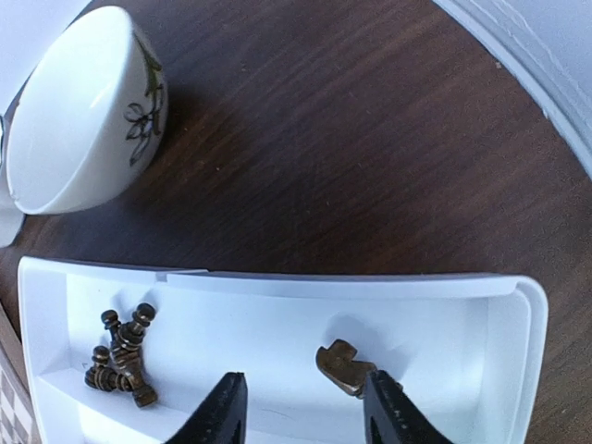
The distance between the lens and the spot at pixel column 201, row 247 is 16 cm.
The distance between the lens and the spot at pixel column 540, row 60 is 15 cm.
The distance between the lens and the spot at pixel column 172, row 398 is 15 cm.
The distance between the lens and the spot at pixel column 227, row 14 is 17 cm.
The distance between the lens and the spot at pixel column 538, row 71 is 15 cm.
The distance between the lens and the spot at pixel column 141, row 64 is 11 cm.
